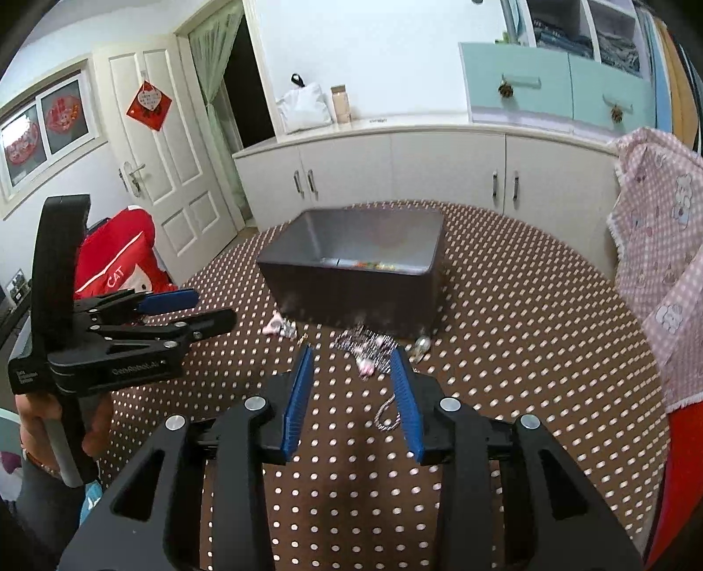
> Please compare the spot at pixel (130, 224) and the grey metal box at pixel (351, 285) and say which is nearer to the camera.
Going with the grey metal box at pixel (351, 285).
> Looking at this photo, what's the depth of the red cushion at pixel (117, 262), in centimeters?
Close to 69.2 cm.
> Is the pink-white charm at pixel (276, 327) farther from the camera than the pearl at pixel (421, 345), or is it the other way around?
The pink-white charm.
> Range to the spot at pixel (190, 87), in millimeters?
The spot at pixel (190, 87) sits about 1456 mm away.
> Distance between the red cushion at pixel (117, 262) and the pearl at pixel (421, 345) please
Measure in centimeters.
About 100.9 cm, straight-line.
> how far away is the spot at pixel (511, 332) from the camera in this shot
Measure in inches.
7.4 in from the camera.
